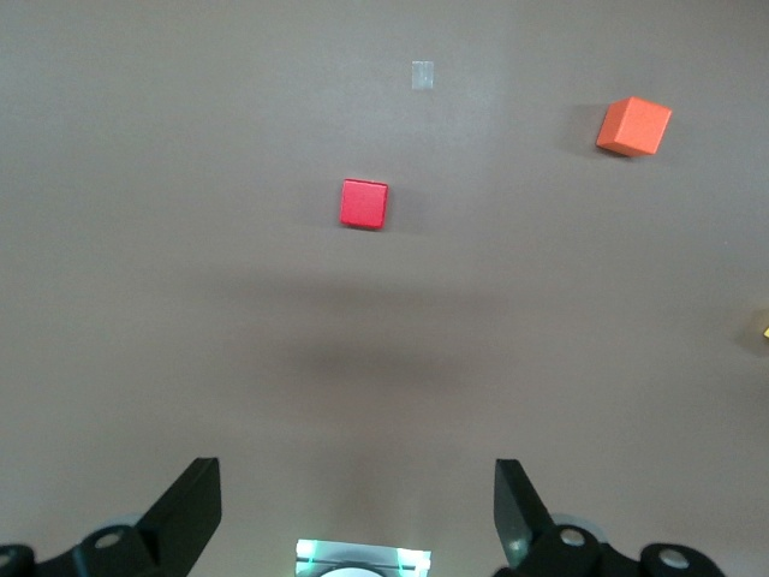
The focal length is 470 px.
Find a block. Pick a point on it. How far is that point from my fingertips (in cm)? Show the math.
Where the fingertips would meet: pixel (359, 469), depth ≈ 16.4 cm
Block: pixel (633, 126), depth ≈ 50.1 cm
Forward = object depth − fingertip depth = 50.1 − 16.4 = 33.7 cm
Right of the fingertips ≈ 27.7 cm
Down from the fingertips ≈ -24.3 cm
Total distance = √(forward² + right² + down²) = √(33.7² + 27.7² + (-24.3)²) = 49.9 cm
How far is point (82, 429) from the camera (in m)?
0.631
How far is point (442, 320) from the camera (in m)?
0.599
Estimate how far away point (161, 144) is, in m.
0.542
